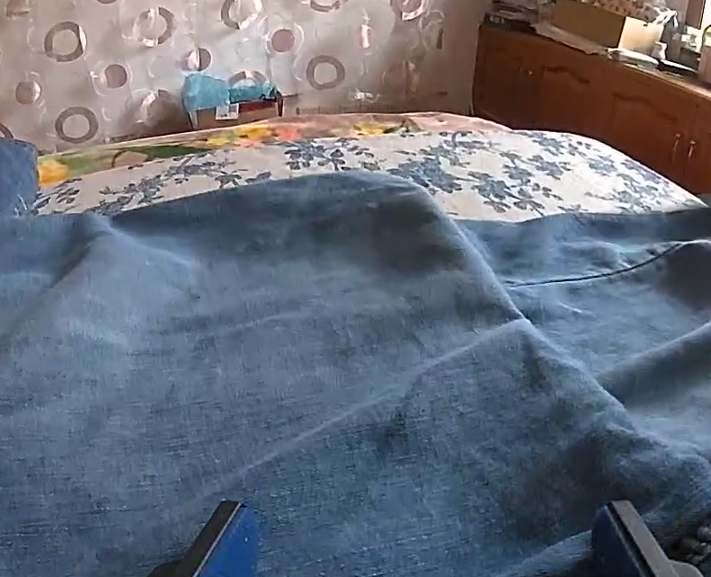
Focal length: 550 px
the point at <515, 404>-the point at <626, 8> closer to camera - the point at <515, 404>
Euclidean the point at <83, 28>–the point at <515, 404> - 73.8 inches
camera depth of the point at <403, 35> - 73.5 inches
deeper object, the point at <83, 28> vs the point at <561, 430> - the point at <83, 28>
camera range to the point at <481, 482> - 5.2 inches
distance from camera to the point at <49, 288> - 6.9 inches
